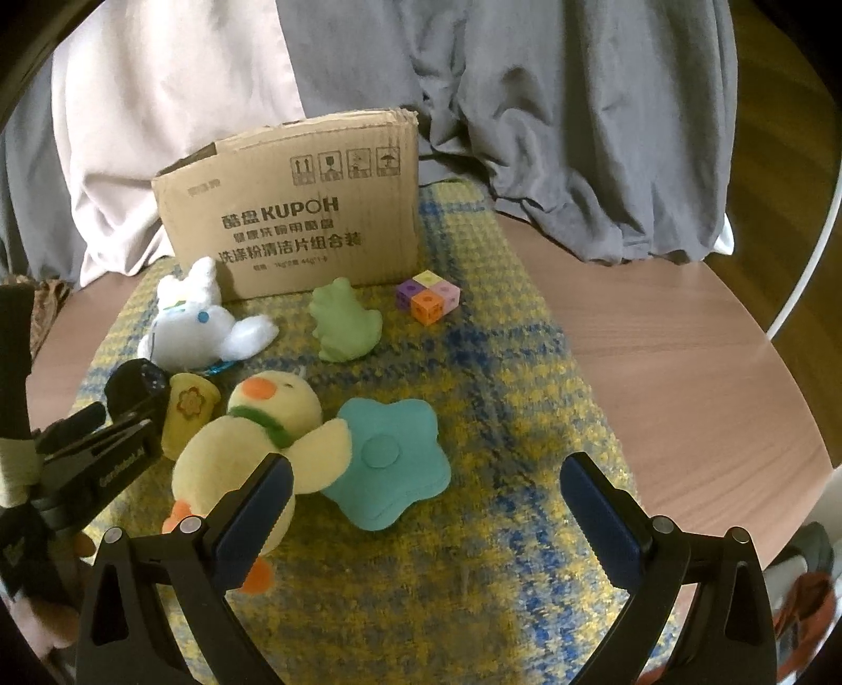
Say how far the teal flower-shaped plush located at (x=399, y=467) is from the coloured cube block located at (x=428, y=305). I need it in mm. Number only.
=> 135
Say how far the yellow-blue cloth located at (x=487, y=584) is from the yellow plush duck located at (x=273, y=410). I need it in mm. Number only.
=> 145
Of the yellow toy cup located at (x=194, y=398) and the yellow-blue cloth located at (x=487, y=584), which sits deeper in the scene?
=> yellow toy cup
Which one is more in the foreground, the teal flower-shaped plush located at (x=399, y=467) or the coloured cube block located at (x=428, y=305)?
=> teal flower-shaped plush
What's the actual width across the coloured cube block located at (x=428, y=305), in mm? Number only.
=> 27
How much distance separates the camera from the yellow plush duck located at (x=273, y=410), in mm? Number only.
=> 156
